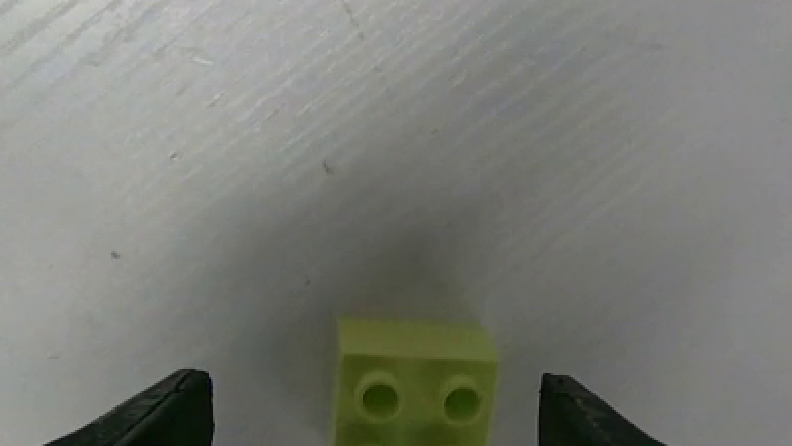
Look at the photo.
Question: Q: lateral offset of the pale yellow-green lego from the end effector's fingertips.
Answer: 0.3 inches to the right

